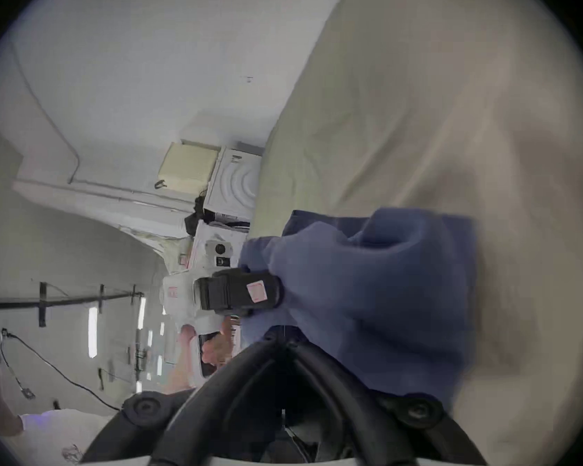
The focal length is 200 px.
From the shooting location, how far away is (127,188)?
1779mm

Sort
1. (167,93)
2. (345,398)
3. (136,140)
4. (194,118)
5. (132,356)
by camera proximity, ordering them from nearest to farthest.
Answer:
1. (345,398)
2. (167,93)
3. (194,118)
4. (136,140)
5. (132,356)

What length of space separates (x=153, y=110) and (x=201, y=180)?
2.423 feet

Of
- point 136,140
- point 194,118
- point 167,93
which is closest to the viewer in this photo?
point 167,93

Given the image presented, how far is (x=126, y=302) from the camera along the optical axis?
10.416 ft

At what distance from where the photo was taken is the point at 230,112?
119.9 cm

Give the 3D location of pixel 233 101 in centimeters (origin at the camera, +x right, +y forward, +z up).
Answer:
(-37.7, 109.8, 88.5)

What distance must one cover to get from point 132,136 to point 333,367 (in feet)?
7.451

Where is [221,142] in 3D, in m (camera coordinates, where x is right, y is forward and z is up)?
(-0.593, 1.524, 0.788)

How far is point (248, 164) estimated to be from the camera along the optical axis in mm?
1450

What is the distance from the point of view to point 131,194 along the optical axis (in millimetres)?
1786

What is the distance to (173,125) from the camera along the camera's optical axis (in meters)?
1.302

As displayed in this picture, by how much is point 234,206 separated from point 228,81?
2.764ft

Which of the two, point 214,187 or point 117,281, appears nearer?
point 214,187

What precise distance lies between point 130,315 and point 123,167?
134.30 inches

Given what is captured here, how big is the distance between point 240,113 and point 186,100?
1.374 ft

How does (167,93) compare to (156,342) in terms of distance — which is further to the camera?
(156,342)

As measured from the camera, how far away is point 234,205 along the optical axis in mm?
1336

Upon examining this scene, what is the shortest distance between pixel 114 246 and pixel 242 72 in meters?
4.224

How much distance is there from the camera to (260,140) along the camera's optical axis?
1.479 metres

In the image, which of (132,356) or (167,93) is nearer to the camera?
(167,93)

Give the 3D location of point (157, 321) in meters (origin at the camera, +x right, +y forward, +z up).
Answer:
(-3.031, 3.482, -1.961)

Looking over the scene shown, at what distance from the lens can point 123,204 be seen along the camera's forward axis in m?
1.744
